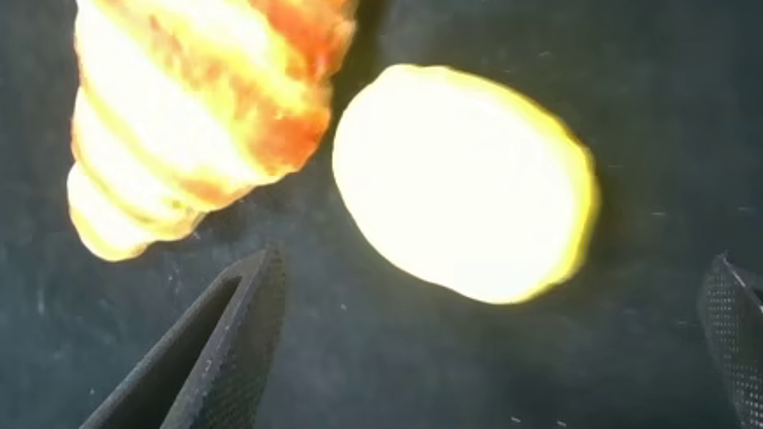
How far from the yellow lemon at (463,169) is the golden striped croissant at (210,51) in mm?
76 millimetres

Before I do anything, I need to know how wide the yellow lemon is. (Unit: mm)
75 millimetres

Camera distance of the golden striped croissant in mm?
154 millimetres

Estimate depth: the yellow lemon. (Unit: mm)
149 millimetres

